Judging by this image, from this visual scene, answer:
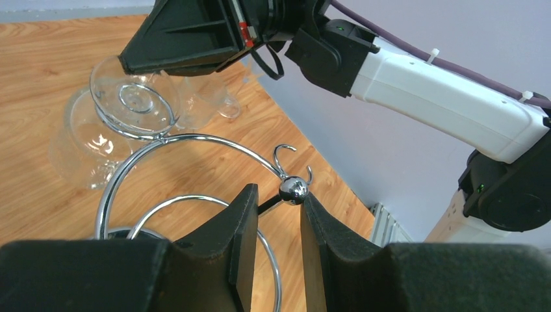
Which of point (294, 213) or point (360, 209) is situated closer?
point (294, 213)

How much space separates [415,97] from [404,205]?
57.4 centimetres

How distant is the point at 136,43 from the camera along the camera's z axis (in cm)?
18.0

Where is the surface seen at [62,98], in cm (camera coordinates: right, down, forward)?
(-30.4, -8.4, 38.6)

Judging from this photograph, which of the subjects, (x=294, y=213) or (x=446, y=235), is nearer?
(x=446, y=235)

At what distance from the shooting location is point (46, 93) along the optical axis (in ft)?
1.24

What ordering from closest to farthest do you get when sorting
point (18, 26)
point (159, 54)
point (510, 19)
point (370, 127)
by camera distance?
1. point (159, 54)
2. point (18, 26)
3. point (510, 19)
4. point (370, 127)

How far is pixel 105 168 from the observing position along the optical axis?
1.233ft

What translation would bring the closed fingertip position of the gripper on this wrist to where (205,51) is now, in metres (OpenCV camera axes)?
(-0.056, -0.100, 0.062)

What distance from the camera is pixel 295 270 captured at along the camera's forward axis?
49.7 cm

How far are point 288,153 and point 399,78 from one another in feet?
1.29

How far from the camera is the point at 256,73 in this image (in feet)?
2.54

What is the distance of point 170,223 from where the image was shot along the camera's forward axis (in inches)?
15.66

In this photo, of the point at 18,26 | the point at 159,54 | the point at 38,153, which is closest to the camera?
the point at 159,54

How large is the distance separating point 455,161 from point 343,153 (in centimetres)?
27.0

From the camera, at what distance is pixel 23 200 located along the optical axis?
1.006ft

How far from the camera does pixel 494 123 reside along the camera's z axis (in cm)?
26.7

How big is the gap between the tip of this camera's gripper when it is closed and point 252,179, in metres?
0.39

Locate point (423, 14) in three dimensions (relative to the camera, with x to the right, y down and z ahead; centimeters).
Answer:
(28.7, -29.0, 55.8)

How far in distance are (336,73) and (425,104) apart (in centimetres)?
9.5

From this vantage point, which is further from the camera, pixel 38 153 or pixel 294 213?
pixel 294 213

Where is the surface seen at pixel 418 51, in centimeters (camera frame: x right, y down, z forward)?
(14.2, -11.0, 28.5)

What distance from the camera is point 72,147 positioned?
0.36 metres

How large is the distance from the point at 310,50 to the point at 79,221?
0.33 meters

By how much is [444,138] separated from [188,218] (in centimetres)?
58.6

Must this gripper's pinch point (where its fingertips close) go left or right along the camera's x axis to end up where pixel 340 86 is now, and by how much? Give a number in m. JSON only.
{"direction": "right", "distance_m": 0.061}

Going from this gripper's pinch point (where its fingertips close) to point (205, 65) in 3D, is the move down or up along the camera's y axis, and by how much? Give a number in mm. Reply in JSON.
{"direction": "up", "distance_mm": 96}
